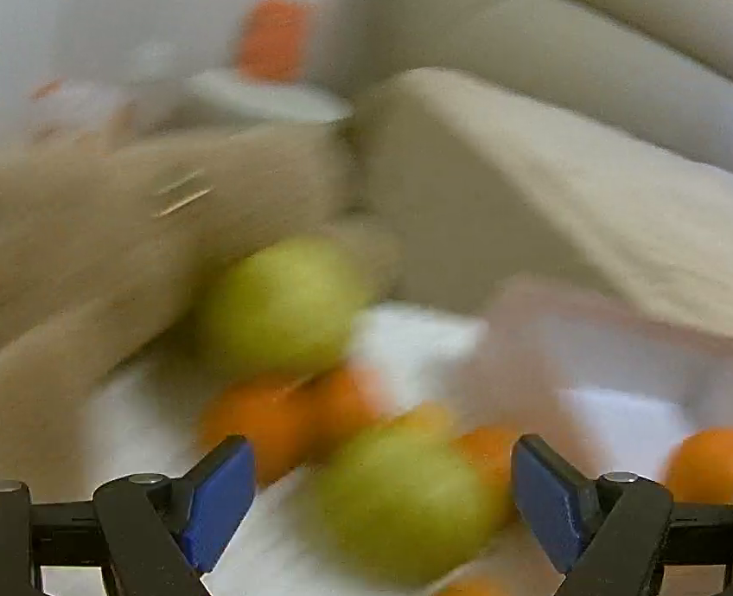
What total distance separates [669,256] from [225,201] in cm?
54.8

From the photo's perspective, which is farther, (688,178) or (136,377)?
(688,178)

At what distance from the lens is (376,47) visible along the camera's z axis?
4.609 feet

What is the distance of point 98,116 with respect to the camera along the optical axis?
1371 mm

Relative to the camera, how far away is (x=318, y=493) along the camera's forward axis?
24.0 centimetres

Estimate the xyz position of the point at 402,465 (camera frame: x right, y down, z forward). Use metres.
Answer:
(0.013, 0.060, 0.225)

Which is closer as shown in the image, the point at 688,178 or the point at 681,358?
the point at 681,358

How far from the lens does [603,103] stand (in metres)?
1.467

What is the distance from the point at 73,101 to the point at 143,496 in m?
1.491

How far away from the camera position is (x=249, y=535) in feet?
0.775

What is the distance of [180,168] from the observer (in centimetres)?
25.6

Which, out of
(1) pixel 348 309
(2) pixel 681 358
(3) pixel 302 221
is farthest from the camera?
(2) pixel 681 358

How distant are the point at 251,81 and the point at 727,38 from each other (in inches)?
50.04

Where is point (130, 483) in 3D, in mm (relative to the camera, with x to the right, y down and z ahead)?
(-38, 30, 97)

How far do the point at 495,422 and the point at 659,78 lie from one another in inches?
58.60

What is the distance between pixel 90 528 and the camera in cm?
8.8

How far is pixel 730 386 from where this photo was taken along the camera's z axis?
15.82 inches

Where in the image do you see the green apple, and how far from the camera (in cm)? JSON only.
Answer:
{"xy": [405, 503], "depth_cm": 21.8}
